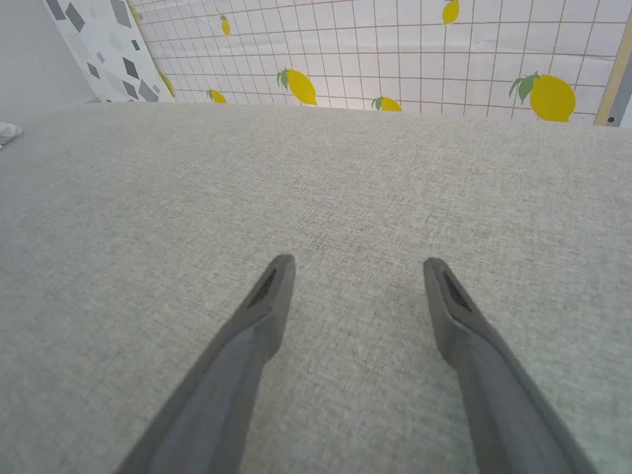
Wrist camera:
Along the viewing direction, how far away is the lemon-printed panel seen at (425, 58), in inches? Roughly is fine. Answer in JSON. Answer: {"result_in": 26}
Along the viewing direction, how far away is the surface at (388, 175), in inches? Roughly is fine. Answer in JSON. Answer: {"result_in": 7}
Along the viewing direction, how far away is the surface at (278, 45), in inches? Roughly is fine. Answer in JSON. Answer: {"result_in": 33}
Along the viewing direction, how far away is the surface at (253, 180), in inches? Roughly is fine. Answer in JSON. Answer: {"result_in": 8}
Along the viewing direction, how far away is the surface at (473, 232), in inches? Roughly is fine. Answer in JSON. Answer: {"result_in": 5}
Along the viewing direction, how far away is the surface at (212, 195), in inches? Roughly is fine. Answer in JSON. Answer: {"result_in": 8}
